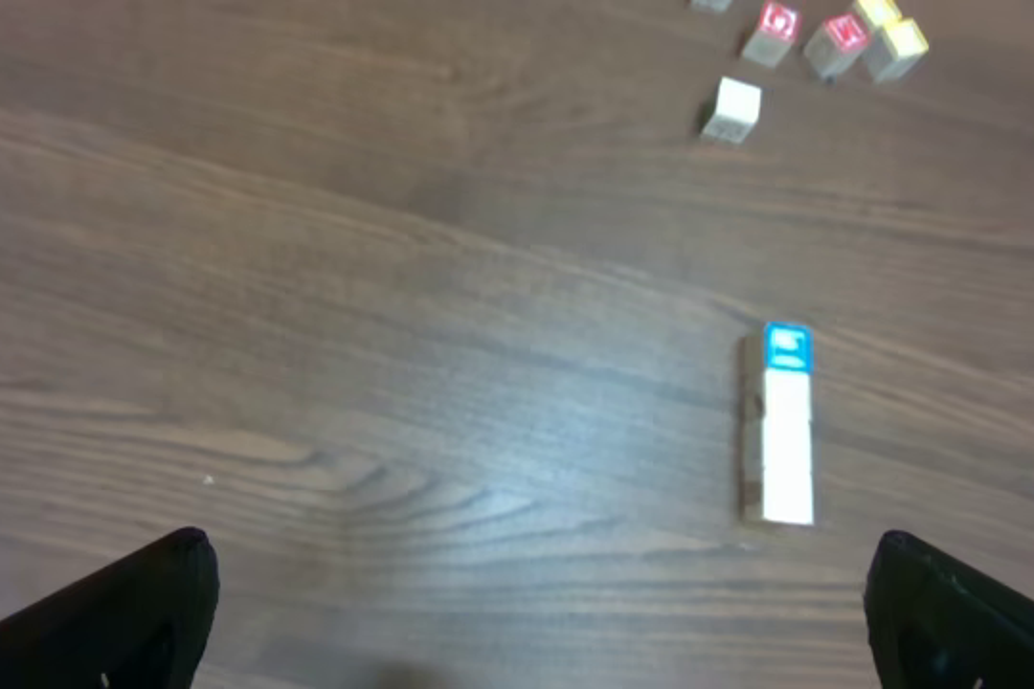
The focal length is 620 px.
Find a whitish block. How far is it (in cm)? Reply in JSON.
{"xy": [736, 104], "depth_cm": 43.5}
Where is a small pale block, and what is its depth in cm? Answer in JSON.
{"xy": [899, 48], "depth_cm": 47.4}
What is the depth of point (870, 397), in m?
0.423
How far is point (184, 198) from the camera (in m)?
0.389
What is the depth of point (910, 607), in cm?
8.1
